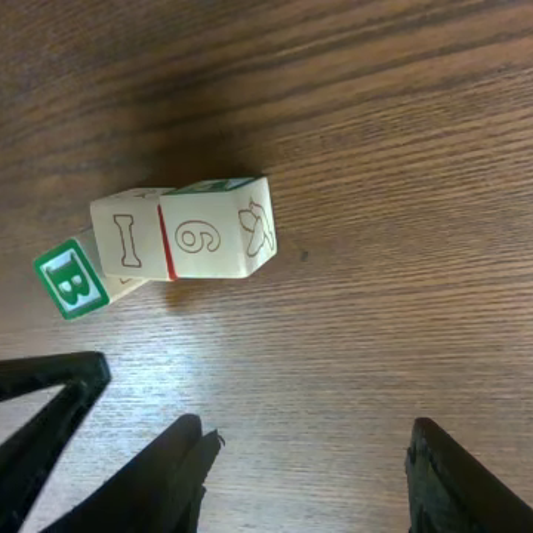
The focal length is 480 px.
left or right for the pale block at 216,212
left
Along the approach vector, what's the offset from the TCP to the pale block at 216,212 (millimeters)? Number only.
80
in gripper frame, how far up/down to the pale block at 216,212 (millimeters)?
up 21
